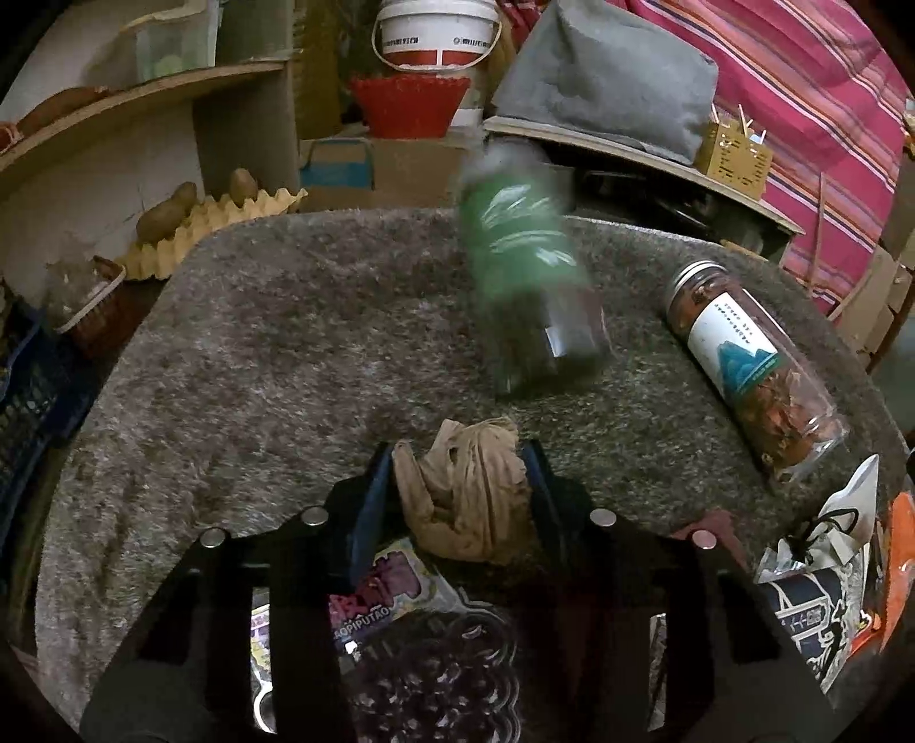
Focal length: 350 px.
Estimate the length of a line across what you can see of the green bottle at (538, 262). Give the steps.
Physical size ~ 4.8 cm
Endpoints: (473, 279), (576, 253)
Apparent size = sqrt((576 - 473)**2 + (279 - 253)**2) = 106 px
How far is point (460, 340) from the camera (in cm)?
19.1
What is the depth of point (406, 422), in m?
0.153
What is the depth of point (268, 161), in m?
0.511
